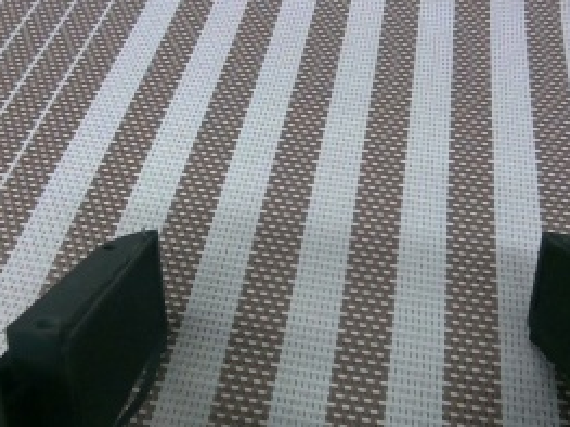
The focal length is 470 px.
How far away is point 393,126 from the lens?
13.2 centimetres

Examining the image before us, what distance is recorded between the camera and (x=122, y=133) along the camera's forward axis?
0.443ft

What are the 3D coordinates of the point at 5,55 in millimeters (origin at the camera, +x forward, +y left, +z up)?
(154, 89, 50)

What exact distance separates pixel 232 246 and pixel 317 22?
8.5 centimetres

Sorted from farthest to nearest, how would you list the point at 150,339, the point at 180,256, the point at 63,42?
the point at 63,42 > the point at 180,256 > the point at 150,339

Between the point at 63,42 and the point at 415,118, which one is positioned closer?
the point at 415,118

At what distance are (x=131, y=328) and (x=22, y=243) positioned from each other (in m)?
0.058

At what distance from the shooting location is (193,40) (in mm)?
154

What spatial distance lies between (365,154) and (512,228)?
42mm

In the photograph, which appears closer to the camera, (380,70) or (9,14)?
(380,70)

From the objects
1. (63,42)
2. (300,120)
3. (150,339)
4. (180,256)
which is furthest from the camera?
(63,42)

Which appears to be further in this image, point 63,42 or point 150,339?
point 63,42

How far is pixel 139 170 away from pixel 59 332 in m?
0.074

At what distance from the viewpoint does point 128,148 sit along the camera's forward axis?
132 mm

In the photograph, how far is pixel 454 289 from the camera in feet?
0.350

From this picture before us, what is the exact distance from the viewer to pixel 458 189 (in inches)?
4.75

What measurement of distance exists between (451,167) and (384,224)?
2.6cm

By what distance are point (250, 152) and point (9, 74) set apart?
0.083 m

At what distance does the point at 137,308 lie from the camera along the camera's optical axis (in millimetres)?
79

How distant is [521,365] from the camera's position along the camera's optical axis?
9.7 cm

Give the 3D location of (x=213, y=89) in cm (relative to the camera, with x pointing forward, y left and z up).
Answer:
(14.2, 2.1, 3.7)

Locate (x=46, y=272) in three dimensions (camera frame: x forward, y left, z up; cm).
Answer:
(11.4, 5.7, -1.4)

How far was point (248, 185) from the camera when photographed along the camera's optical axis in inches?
4.88
